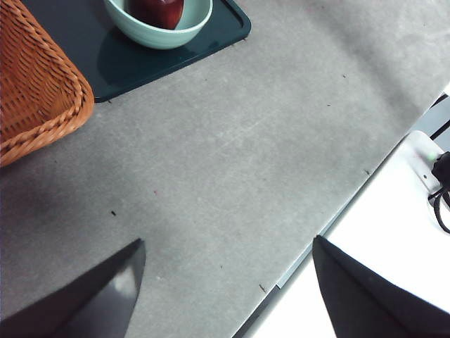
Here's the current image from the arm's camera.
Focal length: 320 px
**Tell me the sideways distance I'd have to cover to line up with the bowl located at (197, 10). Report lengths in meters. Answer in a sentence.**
To line the gripper up with the bowl located at (197, 10), it needs to move 0.039 meters left.

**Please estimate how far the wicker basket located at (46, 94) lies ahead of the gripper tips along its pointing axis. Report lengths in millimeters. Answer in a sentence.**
Measured along the approach axis, the fingertips are short of the wicker basket located at (46, 94) by 188 millimeters.

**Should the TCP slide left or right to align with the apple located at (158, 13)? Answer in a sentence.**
Relative to the gripper, the apple located at (158, 13) is on the left.

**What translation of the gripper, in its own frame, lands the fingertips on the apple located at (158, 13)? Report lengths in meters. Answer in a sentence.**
The TCP reaches the apple located at (158, 13) after a tool-frame translation of 0.078 meters left, 0.107 meters up and 0.276 meters forward.

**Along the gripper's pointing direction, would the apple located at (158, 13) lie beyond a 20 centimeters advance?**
Yes

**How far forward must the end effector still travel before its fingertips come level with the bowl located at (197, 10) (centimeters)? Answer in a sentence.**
The along-axis distance from the fingertips to the bowl located at (197, 10) works out to 31.8 centimeters.

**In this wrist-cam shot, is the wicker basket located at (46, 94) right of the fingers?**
No

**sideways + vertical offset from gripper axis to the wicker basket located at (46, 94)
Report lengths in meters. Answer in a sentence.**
The alignment correction needed for the wicker basket located at (46, 94) in gripper coordinates is 0.166 meters left and 0.033 meters up.

